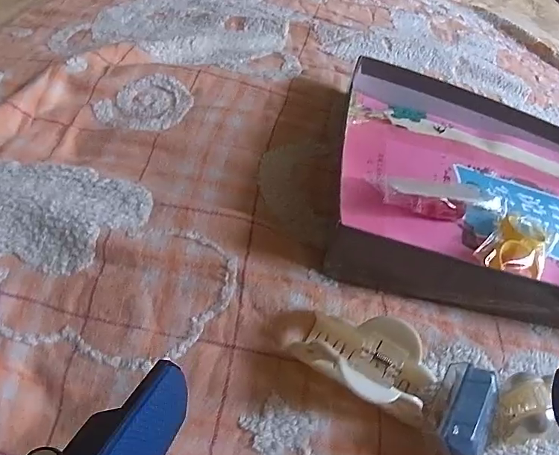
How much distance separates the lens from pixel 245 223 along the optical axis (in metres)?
0.264

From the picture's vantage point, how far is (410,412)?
0.196m

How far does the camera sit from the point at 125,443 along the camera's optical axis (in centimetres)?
8.2

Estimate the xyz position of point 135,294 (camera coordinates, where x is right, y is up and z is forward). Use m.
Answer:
(-0.074, -0.033, 0.225)

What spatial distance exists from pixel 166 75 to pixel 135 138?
74 millimetres

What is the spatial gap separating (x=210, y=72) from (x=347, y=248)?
21.9 centimetres

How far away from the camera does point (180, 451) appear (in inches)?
7.15

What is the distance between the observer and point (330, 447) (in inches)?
7.61

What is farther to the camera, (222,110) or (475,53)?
(475,53)

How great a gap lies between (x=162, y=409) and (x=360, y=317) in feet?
0.486

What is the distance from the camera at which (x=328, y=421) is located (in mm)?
203

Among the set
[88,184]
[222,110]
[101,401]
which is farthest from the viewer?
[222,110]

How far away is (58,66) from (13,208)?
0.493 feet

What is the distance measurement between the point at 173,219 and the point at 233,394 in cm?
10.5

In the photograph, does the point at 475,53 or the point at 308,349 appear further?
the point at 475,53

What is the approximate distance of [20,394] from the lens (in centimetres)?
18.4

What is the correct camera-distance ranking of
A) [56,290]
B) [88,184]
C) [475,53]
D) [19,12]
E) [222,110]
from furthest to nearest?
[475,53] > [19,12] > [222,110] > [88,184] > [56,290]

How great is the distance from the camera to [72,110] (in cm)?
32.7

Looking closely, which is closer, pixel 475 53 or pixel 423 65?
pixel 423 65

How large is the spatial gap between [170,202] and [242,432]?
13.7 cm

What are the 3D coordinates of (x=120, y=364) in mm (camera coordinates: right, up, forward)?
(-77, -63, 203)

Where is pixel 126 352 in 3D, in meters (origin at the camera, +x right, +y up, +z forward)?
(-0.075, -0.058, 0.207)

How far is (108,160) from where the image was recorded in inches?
11.85
